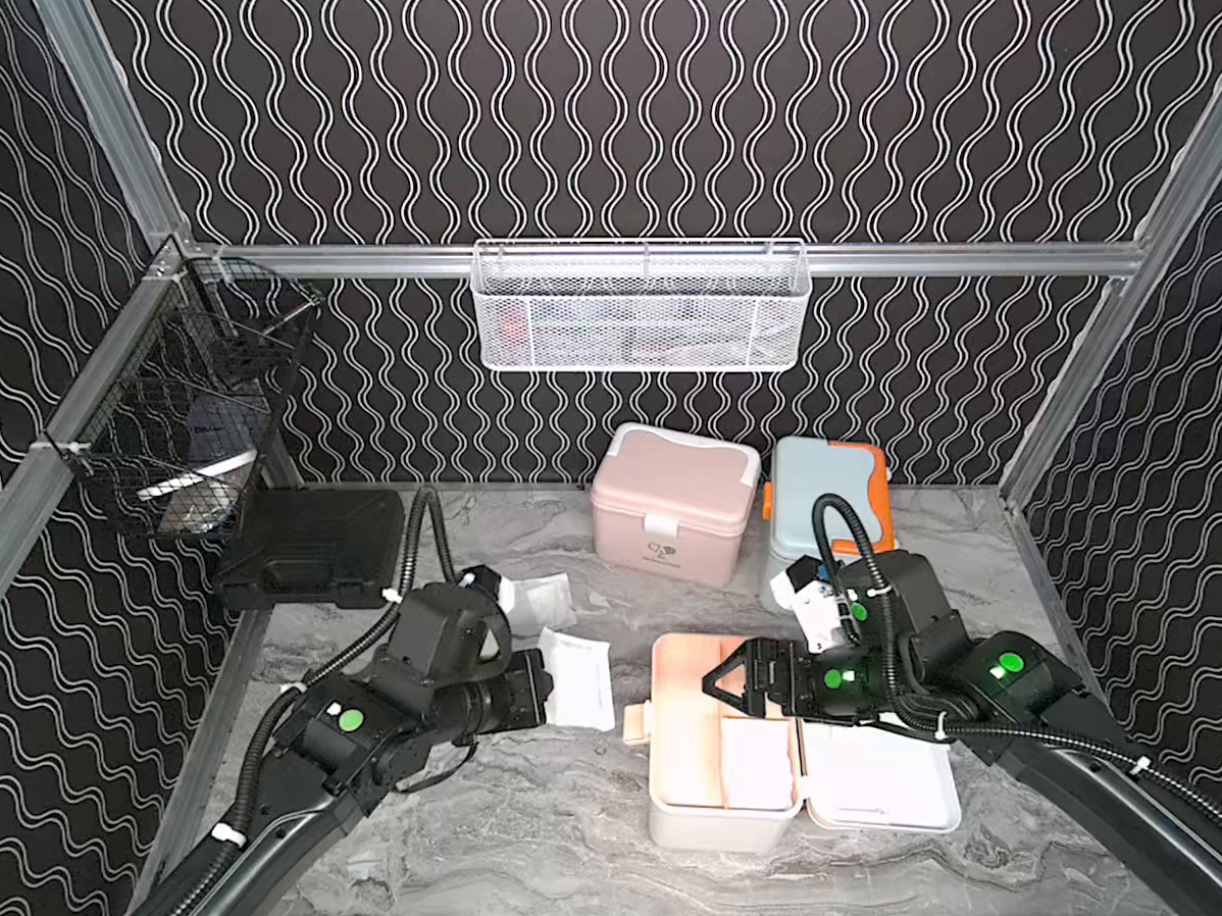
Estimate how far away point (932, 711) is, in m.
0.53
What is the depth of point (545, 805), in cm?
90.7
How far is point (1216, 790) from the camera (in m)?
0.83
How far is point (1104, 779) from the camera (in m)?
0.47
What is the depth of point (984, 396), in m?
1.13
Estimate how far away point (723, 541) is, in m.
1.01
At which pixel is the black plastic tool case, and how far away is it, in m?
(340, 545), 1.092 m
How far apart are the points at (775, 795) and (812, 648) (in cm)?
21.4
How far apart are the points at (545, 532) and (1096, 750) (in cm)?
83.1
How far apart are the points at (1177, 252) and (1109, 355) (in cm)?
14.9
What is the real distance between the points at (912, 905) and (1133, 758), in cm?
45.5
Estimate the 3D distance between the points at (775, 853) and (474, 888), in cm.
34.3
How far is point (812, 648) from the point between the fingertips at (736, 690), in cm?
10.4
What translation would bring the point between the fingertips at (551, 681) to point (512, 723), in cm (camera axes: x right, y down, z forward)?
-2.5, 2.1, -9.8
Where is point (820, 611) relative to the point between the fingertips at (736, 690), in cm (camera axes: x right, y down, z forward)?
6.5, -7.9, -5.8
